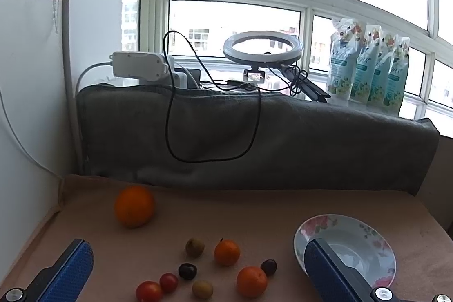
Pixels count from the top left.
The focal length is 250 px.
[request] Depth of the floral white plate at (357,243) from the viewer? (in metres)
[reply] 0.350 m
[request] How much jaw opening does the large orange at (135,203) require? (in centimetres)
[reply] 6.9 cm
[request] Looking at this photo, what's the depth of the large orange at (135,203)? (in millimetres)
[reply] 388 mm
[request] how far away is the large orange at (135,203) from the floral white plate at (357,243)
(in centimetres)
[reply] 37.8 cm
